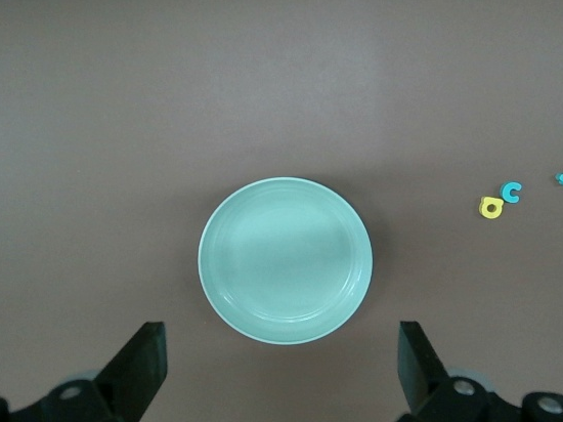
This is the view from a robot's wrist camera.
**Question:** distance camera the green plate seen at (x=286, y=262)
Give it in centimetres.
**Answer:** about 47.1 cm

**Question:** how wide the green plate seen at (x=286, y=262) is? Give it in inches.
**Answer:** about 7.7 in

